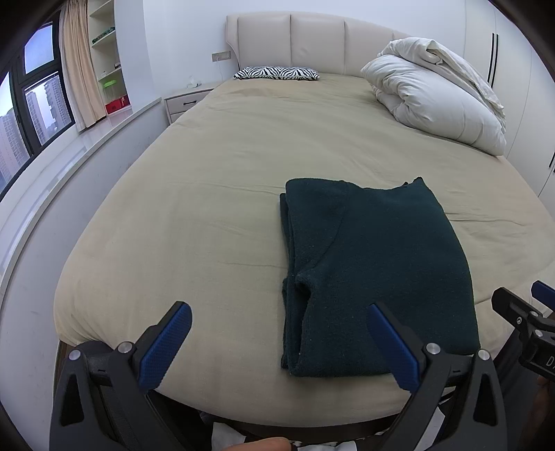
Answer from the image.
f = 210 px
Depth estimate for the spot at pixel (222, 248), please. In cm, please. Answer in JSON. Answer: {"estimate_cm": 25.2}
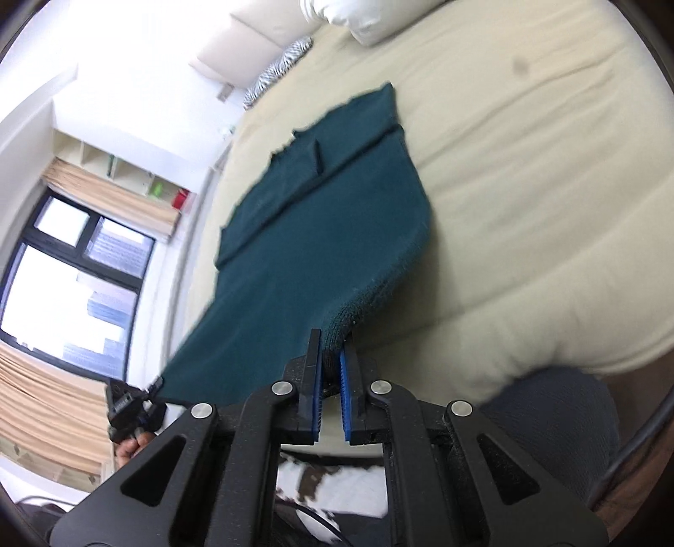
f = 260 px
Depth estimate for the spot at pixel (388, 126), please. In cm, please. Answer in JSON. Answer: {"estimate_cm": 34.1}
